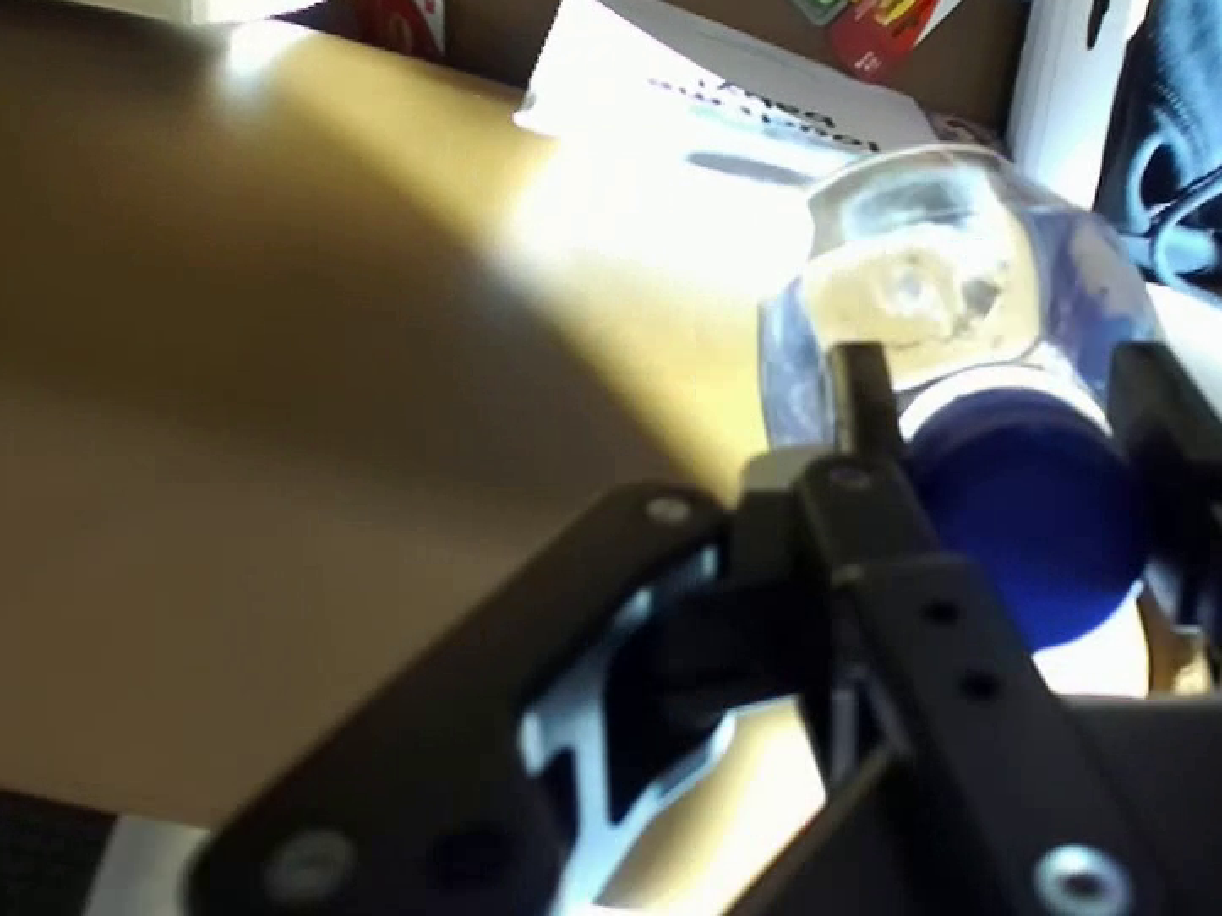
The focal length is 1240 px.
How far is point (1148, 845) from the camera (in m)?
0.073
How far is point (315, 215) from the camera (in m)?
0.474
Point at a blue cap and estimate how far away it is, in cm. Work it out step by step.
Pixel: (1014, 465)
Edge pixels: (953, 402), (1119, 605)
Span in the image = √((1119 - 953)² + (605 - 402)²) = 262 px
Physical span ≈ 3.2 cm
Distance from the camera = focal length × physical span / span in the image = 1240 × 3.2 / 262 = 15.1 cm
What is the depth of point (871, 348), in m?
0.164
